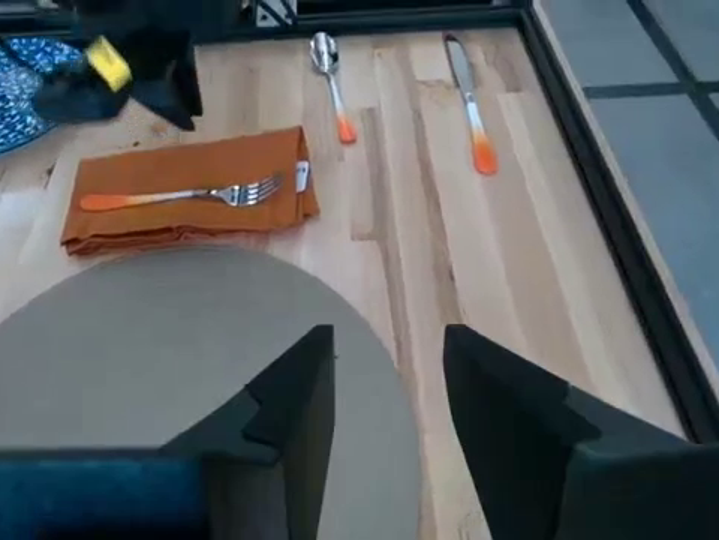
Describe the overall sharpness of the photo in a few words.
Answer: Slightly soft and blurry
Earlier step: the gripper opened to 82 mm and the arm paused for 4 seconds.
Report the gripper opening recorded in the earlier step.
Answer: The gripper opened to 82 mm in the earlier step.
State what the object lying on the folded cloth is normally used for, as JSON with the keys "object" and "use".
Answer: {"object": "fork", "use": "picking up and eating food"}
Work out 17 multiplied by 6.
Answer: It equals 102
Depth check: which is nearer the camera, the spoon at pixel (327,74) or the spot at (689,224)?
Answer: The spoon at pixel (327,74)
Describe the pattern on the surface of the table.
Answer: The table has a light wood grain made of long strips in varying tan and brown tones.
